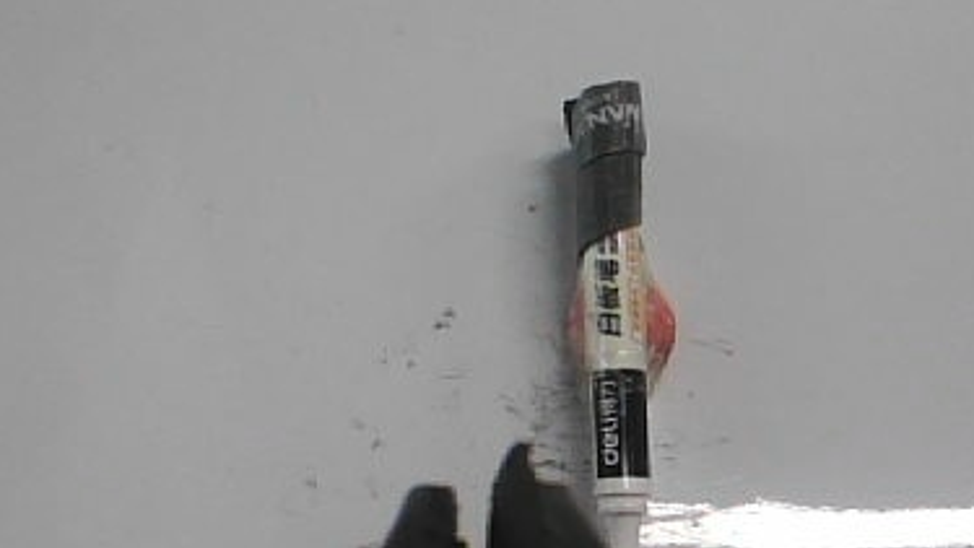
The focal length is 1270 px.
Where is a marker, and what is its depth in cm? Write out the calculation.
Pixel: (624, 328)
Edge pixels: (587, 88), (648, 505)
Size in pixels = √((648 − 587)² + (505 − 88)²) = 421 px
Physical size ≈ 11.2 cm
Distance = focal length × physical size ÷ size in pixels = 1270 × 11.2 ÷ 421 = 33.8 cm
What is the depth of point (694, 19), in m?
0.380
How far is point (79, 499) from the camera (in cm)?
35.3
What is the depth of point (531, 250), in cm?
36.5
